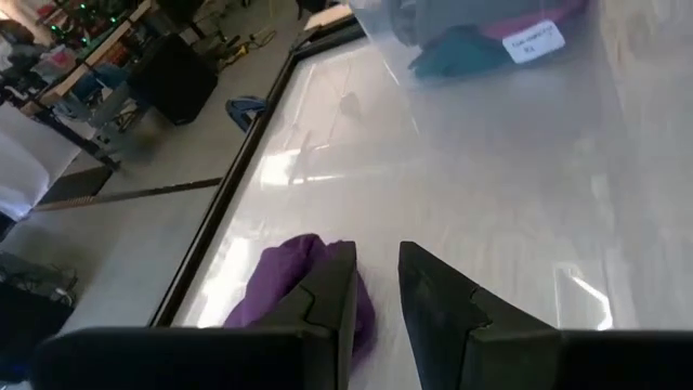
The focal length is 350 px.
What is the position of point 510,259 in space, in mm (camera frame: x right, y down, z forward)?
(122, 46, 265)

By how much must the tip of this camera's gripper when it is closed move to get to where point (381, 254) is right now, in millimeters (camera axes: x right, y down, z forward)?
(20, 32, 216)

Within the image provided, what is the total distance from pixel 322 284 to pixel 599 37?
41.4cm

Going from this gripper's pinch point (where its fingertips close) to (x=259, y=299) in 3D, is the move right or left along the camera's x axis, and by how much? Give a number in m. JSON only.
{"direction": "left", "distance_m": 0.077}

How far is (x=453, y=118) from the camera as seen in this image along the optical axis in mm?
381

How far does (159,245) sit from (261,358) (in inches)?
102.18

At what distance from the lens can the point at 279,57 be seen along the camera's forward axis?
316.6 cm

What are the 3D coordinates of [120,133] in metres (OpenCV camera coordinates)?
(-2.320, -0.656, 3.536)

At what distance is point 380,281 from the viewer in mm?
308

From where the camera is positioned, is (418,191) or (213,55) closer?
(418,191)

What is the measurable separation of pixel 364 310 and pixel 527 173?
18.0 cm

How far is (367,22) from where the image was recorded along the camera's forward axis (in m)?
0.361

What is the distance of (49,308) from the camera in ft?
7.352

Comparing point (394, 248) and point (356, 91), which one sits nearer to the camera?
point (394, 248)

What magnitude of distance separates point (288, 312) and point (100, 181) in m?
4.283

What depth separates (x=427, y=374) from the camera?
7.8cm

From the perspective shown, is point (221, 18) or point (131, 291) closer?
point (131, 291)

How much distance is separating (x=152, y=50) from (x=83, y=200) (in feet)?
5.458

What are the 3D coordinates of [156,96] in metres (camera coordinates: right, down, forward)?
(-1.724, -0.908, 3.119)

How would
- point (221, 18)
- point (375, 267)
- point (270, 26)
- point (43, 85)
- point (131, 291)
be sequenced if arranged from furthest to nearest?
point (221, 18) > point (270, 26) > point (43, 85) > point (131, 291) > point (375, 267)

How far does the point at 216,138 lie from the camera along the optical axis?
9.325 ft

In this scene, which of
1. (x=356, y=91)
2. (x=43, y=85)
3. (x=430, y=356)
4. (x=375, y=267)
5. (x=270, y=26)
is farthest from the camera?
(x=270, y=26)

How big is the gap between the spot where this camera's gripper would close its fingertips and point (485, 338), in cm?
5.6

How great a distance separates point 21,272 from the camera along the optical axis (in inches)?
94.63

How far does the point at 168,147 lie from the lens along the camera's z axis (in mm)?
3258

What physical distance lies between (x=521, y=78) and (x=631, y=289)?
0.235 m

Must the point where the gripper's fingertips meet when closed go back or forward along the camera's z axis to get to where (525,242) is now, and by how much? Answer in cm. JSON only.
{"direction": "forward", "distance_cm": 15.8}
